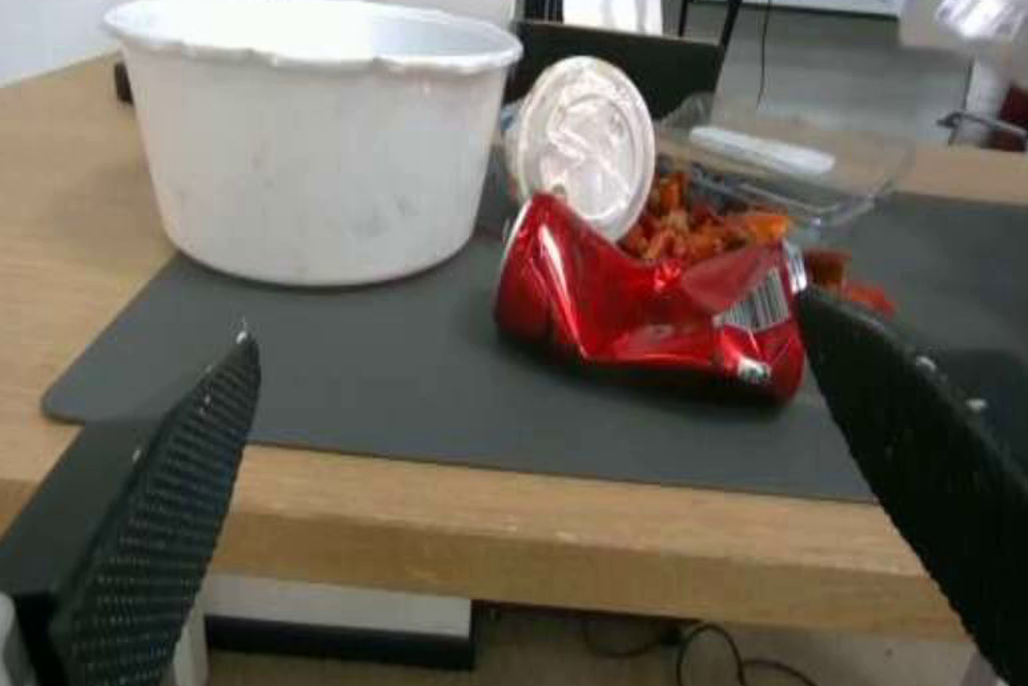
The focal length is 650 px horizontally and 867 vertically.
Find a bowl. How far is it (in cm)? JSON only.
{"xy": [316, 131], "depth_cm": 29.0}
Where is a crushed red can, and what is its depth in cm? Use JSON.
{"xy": [577, 297], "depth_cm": 28.1}
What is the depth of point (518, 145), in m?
0.374
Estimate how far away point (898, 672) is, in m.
1.242
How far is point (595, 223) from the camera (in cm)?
37.8
